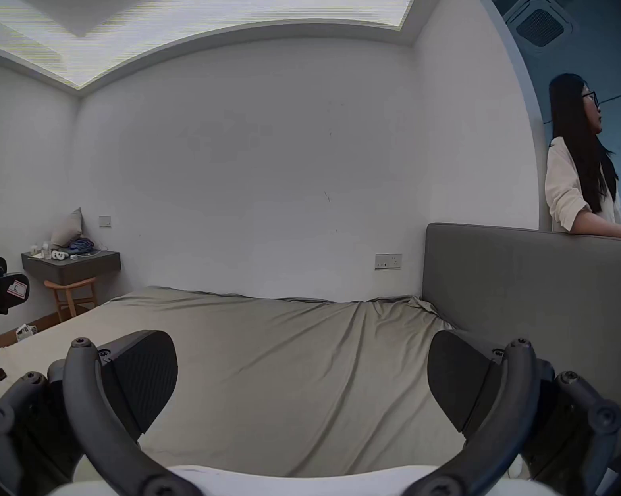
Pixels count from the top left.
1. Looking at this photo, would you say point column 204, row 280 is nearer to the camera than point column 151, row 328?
No
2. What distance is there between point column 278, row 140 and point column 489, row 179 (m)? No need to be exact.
1.2
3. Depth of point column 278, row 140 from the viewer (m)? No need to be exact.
1.3
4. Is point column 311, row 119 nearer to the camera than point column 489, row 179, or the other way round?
point column 489, row 179
